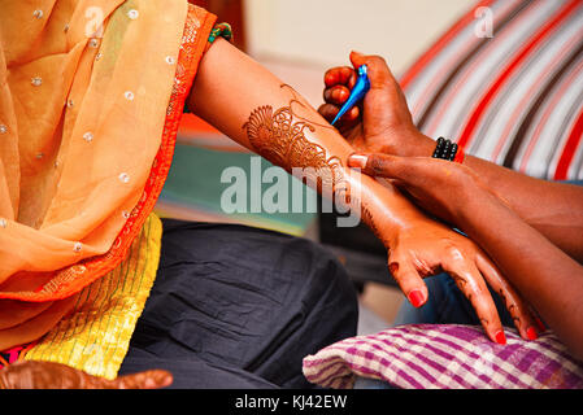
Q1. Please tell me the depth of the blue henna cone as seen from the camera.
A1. 855 millimeters

